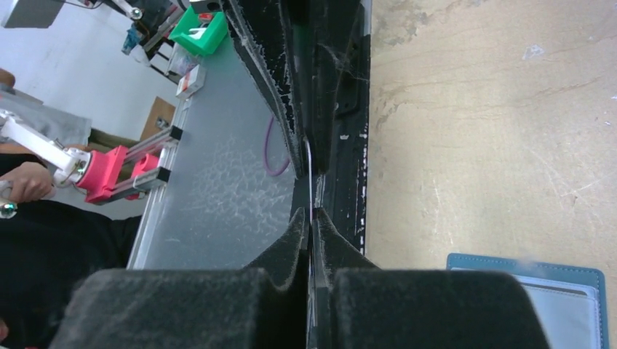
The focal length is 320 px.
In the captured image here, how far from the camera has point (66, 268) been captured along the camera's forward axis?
855mm

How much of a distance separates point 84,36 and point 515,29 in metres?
2.85

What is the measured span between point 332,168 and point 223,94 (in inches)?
15.27

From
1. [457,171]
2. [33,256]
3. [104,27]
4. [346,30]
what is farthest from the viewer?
[104,27]

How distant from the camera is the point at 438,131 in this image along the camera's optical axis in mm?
333

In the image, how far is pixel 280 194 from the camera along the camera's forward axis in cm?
44.8

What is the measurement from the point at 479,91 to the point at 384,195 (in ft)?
0.47

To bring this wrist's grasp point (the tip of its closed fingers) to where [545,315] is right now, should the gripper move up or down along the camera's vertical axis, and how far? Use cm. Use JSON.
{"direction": "down", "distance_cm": 8.0}

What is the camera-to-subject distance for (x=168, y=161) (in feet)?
2.39

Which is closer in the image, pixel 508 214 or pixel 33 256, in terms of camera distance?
pixel 508 214

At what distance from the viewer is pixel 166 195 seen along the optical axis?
693 mm

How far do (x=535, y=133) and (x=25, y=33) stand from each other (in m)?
2.89

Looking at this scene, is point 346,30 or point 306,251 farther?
point 346,30

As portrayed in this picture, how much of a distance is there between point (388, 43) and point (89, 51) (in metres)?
2.67

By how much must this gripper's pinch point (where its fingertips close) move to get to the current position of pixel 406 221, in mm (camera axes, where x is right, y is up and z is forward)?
(95, -27, 171)

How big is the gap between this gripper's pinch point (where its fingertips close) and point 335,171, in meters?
0.25

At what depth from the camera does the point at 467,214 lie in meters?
0.28

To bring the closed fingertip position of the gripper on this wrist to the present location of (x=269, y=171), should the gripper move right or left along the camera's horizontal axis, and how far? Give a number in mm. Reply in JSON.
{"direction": "left", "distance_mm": 66}

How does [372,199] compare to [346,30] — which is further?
[372,199]

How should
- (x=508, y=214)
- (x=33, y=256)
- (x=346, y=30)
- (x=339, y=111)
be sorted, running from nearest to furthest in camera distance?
(x=346, y=30), (x=508, y=214), (x=339, y=111), (x=33, y=256)

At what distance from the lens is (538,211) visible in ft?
0.82

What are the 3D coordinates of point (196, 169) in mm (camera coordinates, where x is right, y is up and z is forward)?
(-241, 22, 643)

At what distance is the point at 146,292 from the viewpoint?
3.2 cm

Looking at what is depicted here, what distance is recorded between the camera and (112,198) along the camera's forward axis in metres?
0.85

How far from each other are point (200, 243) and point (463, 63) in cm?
46.7

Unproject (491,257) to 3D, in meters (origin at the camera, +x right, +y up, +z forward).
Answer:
(0.146, -0.064, 0.259)

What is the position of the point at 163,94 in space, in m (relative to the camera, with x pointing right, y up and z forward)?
(-1.289, 0.731, 2.680)
